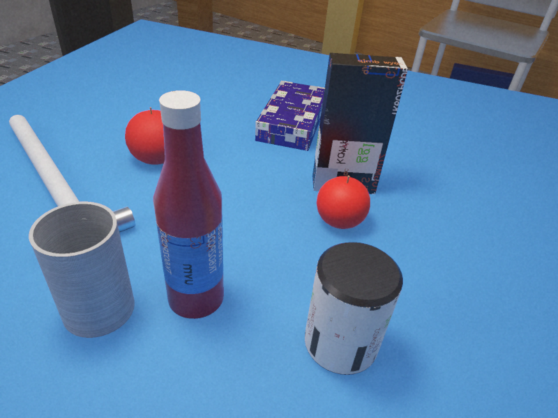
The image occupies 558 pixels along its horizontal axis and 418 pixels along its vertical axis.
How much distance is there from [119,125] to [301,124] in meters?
0.31

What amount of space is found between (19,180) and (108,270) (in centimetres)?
31.9

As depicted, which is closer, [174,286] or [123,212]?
[174,286]

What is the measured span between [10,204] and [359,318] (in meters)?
0.48

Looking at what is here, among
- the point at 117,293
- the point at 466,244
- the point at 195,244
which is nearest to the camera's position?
the point at 195,244

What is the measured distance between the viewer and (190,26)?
2641 millimetres

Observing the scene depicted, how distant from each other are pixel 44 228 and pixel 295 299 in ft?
0.85

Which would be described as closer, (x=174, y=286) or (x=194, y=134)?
(x=194, y=134)

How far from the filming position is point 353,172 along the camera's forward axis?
0.62 metres

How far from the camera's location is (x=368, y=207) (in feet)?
1.82

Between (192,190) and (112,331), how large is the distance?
0.601 ft

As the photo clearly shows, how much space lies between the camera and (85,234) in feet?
1.43

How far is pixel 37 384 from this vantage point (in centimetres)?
39.3

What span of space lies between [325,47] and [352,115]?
222.7 centimetres

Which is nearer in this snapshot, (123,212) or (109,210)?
(109,210)

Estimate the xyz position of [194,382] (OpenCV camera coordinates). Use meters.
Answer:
(-0.077, 0.159, 0.405)

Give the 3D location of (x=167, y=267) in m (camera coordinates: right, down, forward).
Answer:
(-0.106, 0.056, 0.420)

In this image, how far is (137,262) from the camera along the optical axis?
0.51 meters

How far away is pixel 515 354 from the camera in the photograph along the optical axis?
451mm

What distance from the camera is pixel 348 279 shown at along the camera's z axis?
36.7 centimetres

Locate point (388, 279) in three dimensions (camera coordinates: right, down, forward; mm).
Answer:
(91, 59, 370)

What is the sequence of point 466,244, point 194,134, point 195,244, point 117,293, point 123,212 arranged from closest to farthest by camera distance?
1. point 194,134
2. point 195,244
3. point 117,293
4. point 123,212
5. point 466,244

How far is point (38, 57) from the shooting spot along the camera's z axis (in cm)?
241.1
